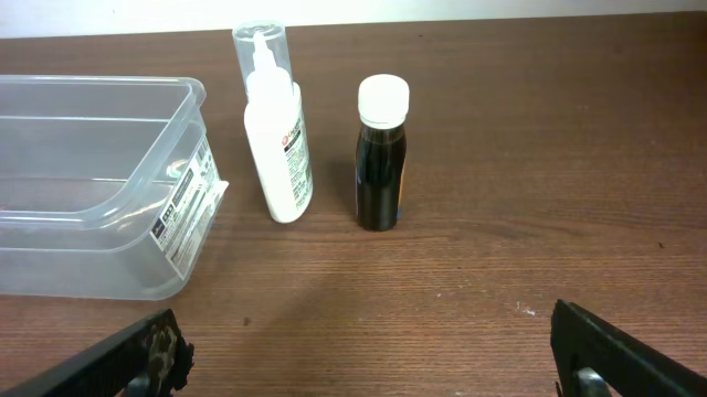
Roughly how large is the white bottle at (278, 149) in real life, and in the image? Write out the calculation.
Physical span ≈ 14.2 cm
Opposite edges: (259, 22), (289, 221)
Apparent span = √((289 − 259)² + (221 − 22)²) = 201 px
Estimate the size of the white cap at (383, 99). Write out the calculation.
Physical span ≈ 3.4 cm
Opposite edges: (383, 74), (383, 128)
Apparent span = 128 − 74 = 54 px
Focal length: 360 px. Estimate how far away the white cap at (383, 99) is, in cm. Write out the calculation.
Depth = focal length × physical span / apparent span = 360 × 3.4 / 54 = 22.7 cm
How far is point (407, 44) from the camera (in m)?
0.503
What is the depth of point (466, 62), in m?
0.462
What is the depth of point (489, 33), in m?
0.519
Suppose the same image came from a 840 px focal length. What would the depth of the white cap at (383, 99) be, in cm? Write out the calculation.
Depth = focal length × physical span / apparent span = 840 × 3.4 / 54 = 52.9 cm
